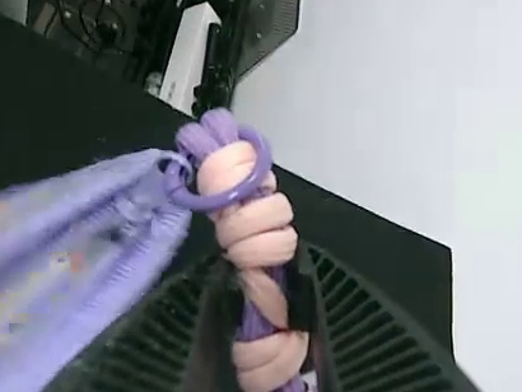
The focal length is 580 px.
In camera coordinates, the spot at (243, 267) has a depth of 129 mm.
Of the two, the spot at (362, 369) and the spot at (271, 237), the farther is the spot at (271, 237).
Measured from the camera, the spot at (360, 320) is 105 mm away.
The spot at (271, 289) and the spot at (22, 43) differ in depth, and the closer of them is the spot at (271, 289).
